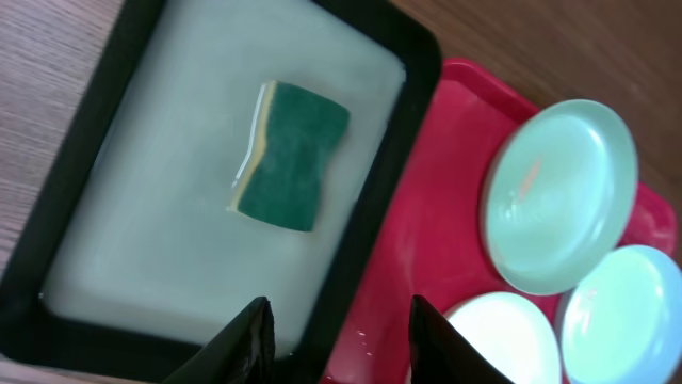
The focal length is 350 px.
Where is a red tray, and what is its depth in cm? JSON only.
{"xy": [429, 261], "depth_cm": 30.4}
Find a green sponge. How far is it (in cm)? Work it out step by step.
Pixel: (302, 126)
Edge pixels: (266, 222), (309, 92)
Size in pixels = √((309 - 266)² + (222 - 92)²) = 137 px
Physical size ≈ 8.8 cm
Distance from the camera = focal length · physical size / size in pixels = 350 · 8.8 / 137 = 22.5 cm
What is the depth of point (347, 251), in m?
0.258
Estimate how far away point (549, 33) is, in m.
0.332
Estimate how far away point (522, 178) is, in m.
0.328
